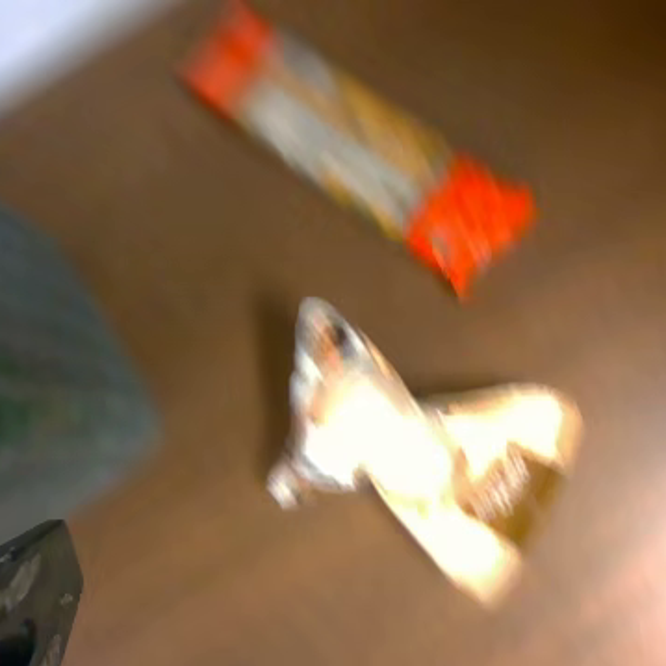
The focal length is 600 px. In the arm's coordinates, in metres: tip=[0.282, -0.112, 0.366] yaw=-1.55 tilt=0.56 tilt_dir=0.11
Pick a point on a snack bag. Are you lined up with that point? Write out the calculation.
Snack bag: pixel (422, 446)
Going straight down, the gripper lands at: (424, 445)
Gap right in the picture ~ -0.001 m
Gap up in the picture ~ -0.001 m
Picture right, in the arm's axes = (cos(yaw), sin(yaw)) = (cos(-1.55), sin(-1.55)) = (0.021, -1.000)
Picture up, in the arm's axes = (-sin(yaw), cos(yaw)) = (1.000, 0.021)
Move = gap right * picture right + gap up * picture up = -0.001 * (0.021, -1.000) + (-0.001) * (1.000, 0.021) = (-0.001, 0.001) m
Target = tip + move = (0.282, -0.112) + (-0.001, 0.001) = (0.281, -0.111) m
Distance to move = sqrt((-0.001)**2 + 0.001**2) = 0.001 m
Lined up (within 0.02 m)? 0.001 < 0.02, so yes
